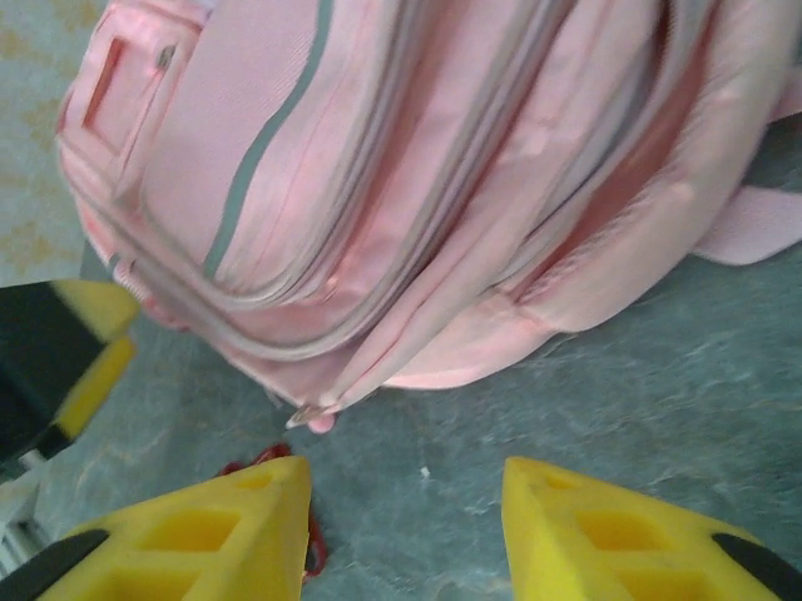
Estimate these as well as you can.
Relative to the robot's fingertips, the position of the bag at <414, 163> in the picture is higher.
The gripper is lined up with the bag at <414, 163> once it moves 0.2 centimeters to the right and 4.0 centimeters up.
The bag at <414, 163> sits 16.9 centimeters from the camera.
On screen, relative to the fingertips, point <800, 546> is lower.
